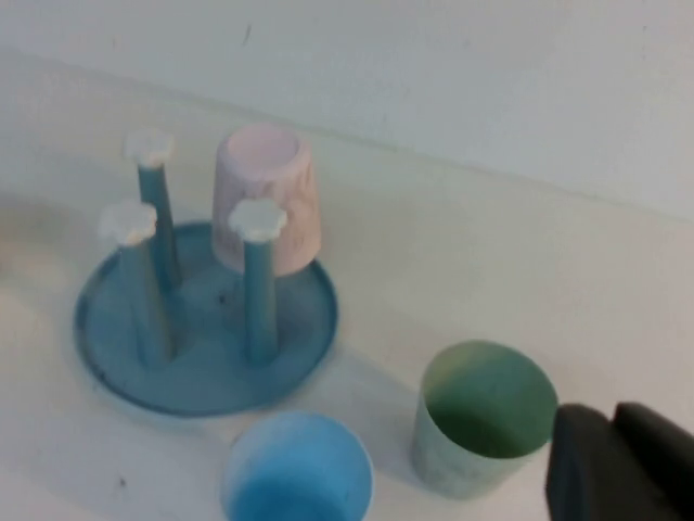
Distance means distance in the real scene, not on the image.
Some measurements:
* **d(the spot at (325, 27), the spot at (384, 388)):** 0.326 m
* **distance camera to the spot at (658, 49):** 0.522 m
* **the spot at (519, 236) z distance from camera:** 0.588 m
* **the spot at (484, 470) → the spot at (193, 370) length:** 0.208 m
* **closest to lens, the spot at (50, 143) or the spot at (484, 470):** the spot at (484, 470)
* **the spot at (193, 370) distance from viewpoint:** 0.457 m
* **depth reading for the spot at (384, 388):** 0.468 m
